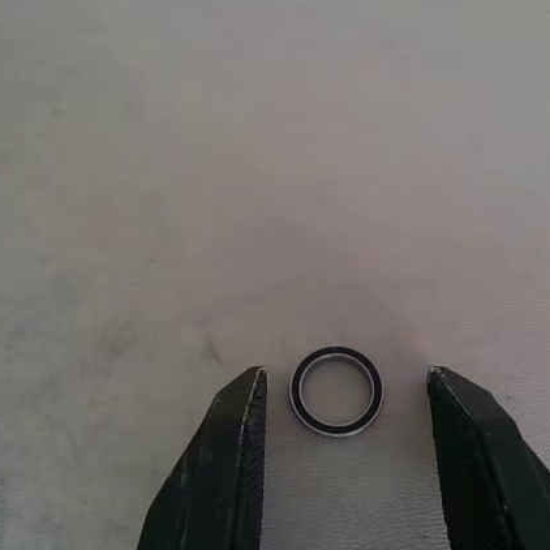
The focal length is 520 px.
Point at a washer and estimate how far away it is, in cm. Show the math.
Pixel: (335, 352)
Endpoints: (304, 359), (368, 423)
Apparent size = √((368 - 304)² + (423 - 359)²) = 91 px
Physical size ≈ 1.9 cm
Distance = focal length × physical size / apparent size = 520 × 1.9 / 91 = 10.9 cm
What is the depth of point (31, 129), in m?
0.142
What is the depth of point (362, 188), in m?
0.129
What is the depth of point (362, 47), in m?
0.151
